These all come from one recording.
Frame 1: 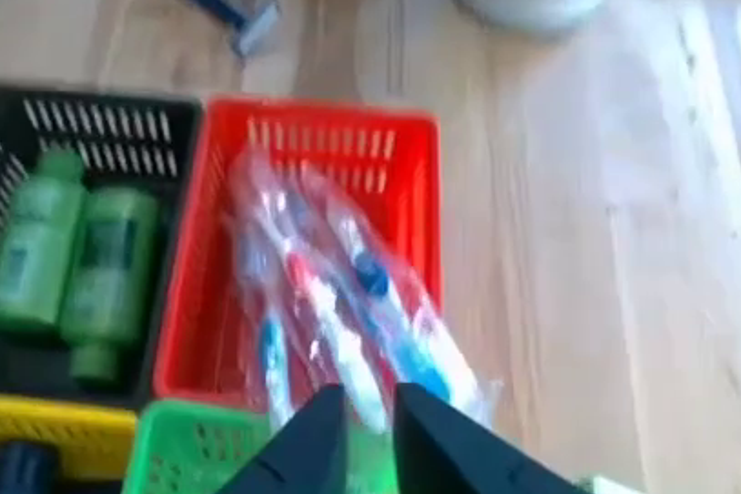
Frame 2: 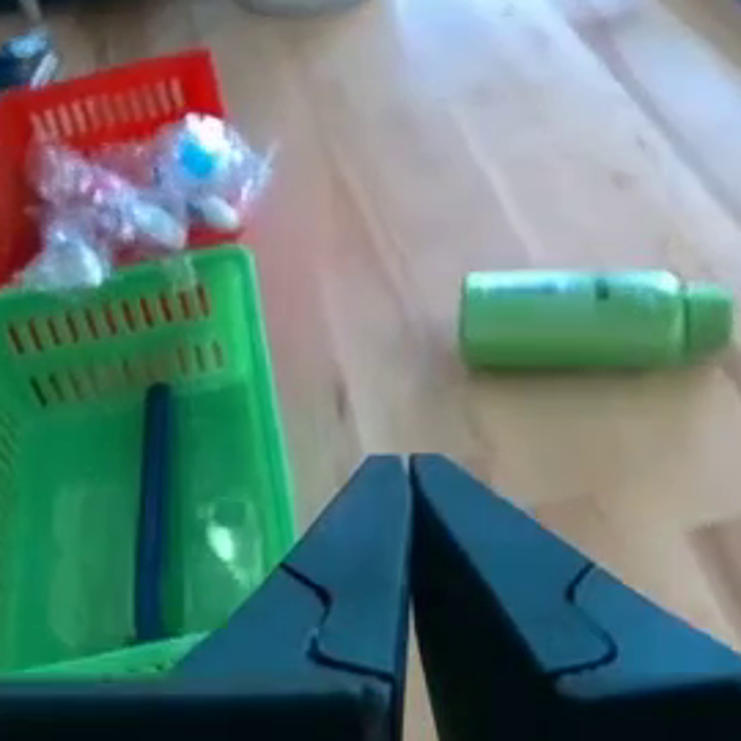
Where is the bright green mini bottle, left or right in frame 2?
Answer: Right
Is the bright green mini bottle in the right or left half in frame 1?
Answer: Left
